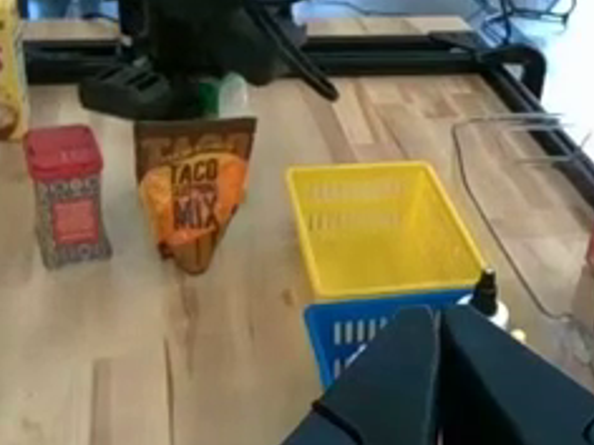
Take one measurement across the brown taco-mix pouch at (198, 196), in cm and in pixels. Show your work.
Physical size ≈ 6.8 cm
Opposite edges: (142, 199), (243, 194)
Apparent size = sqrt((243 - 142)^2 + (199 - 194)^2) = 101 px
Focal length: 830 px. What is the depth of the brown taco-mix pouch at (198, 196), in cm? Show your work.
Depth = focal length * physical size / apparent size = 830 * 6.8 / 101 = 55.9 cm
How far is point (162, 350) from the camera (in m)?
0.52
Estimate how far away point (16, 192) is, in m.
0.65
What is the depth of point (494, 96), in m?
0.89
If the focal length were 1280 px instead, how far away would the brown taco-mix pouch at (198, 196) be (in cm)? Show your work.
Depth = focal length * physical size / apparent size = 1280 * 6.8 / 101 = 86.2 cm
